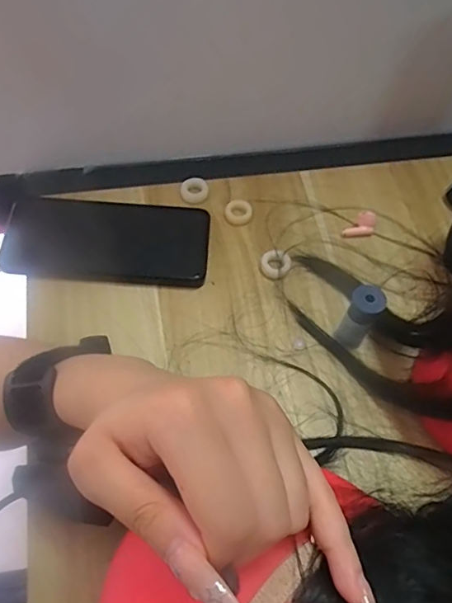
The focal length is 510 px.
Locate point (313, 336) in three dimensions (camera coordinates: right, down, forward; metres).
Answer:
(0.064, 0.027, 0.382)

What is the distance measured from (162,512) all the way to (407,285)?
0.31m

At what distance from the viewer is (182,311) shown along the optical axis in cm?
38.9

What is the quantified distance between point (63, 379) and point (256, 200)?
260mm

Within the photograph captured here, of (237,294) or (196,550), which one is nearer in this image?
(196,550)

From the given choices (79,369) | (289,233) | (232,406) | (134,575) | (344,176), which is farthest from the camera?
(344,176)

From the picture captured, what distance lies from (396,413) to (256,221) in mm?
190

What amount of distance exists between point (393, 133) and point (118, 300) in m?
0.31

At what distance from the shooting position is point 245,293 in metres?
0.40

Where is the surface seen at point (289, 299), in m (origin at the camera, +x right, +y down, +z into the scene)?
(0.049, 0.000, 0.397)

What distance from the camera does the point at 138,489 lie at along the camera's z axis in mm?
172

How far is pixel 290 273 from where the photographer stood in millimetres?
410

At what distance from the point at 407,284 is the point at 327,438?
0.15 metres

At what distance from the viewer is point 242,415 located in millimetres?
181

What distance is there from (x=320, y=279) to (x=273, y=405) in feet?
0.75

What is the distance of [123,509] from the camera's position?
0.559 feet

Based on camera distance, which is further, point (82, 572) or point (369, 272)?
point (369, 272)

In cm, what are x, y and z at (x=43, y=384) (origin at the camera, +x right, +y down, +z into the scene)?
(-9.4, 4.3, 25.5)

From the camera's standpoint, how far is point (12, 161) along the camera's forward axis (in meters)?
0.49

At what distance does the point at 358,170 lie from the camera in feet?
1.60

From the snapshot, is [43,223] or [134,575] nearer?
[134,575]

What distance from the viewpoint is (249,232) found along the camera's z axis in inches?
16.96

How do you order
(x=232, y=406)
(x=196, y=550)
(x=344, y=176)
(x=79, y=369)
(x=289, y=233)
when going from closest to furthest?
(x=196, y=550)
(x=232, y=406)
(x=79, y=369)
(x=289, y=233)
(x=344, y=176)
